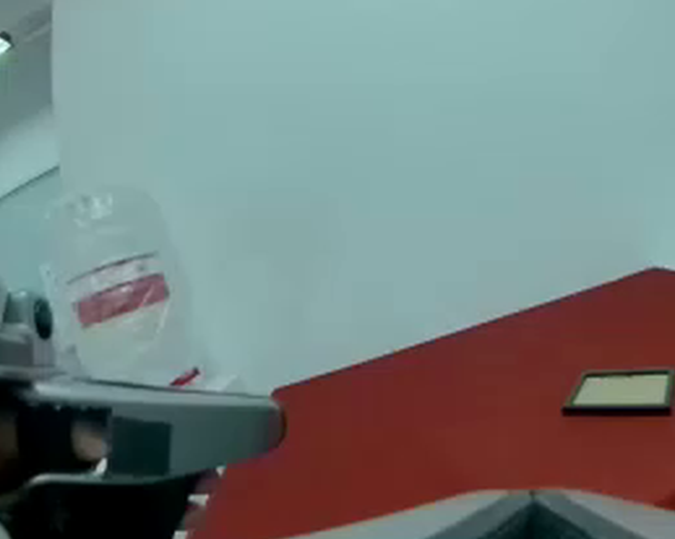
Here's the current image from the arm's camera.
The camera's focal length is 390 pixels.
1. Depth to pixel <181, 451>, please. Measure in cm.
about 14.9 cm
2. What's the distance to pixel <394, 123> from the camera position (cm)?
about 102.7 cm
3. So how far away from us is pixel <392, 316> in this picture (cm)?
about 105.8 cm
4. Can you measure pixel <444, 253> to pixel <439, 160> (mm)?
about 252 mm
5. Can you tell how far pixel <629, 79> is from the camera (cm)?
about 92.7 cm
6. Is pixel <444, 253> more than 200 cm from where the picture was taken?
no
